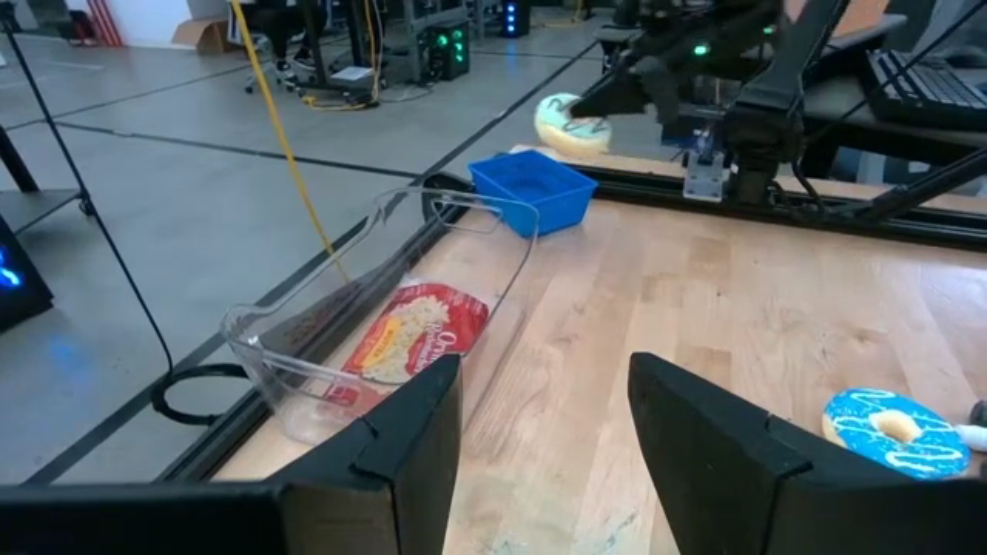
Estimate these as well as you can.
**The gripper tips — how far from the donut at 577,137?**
0.442 metres

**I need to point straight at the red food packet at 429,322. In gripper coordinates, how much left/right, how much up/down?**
left by 0.073 metres / down by 0.134 metres

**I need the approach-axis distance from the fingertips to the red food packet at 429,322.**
0.318 metres

